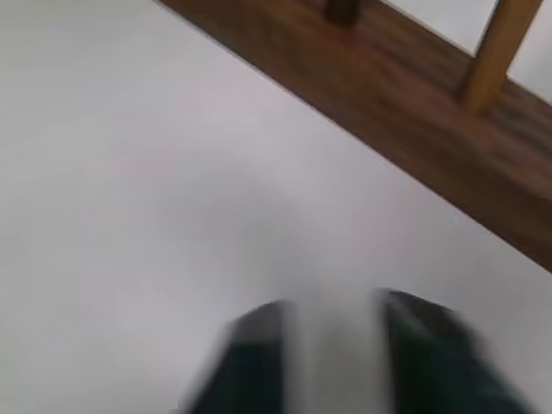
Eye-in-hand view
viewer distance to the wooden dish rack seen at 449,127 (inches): 5.7
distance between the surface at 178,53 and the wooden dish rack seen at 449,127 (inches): 2.9
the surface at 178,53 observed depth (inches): 7.0
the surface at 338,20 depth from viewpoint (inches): 6.2
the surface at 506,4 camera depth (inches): 4.8
